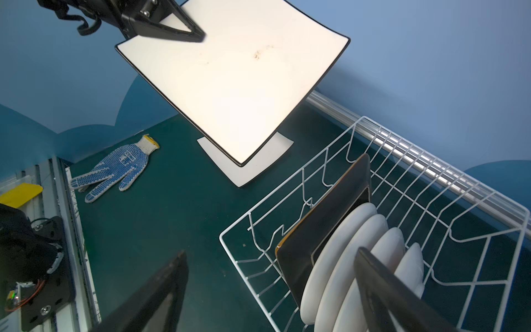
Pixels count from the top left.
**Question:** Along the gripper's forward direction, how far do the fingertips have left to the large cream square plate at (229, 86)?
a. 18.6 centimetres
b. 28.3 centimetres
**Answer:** a. 18.6 centimetres

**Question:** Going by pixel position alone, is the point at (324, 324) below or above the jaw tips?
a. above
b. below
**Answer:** b. below

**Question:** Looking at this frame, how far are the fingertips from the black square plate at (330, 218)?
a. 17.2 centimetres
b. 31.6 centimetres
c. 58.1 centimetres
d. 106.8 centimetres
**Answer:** a. 17.2 centimetres

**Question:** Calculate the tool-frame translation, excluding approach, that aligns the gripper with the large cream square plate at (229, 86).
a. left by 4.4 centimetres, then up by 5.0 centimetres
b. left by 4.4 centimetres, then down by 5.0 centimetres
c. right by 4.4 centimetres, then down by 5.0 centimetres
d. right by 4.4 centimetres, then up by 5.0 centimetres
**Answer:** a. left by 4.4 centimetres, then up by 5.0 centimetres

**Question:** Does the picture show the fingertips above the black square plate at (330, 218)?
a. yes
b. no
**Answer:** b. no

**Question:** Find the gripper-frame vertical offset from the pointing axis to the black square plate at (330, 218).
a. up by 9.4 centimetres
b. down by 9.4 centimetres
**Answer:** b. down by 9.4 centimetres

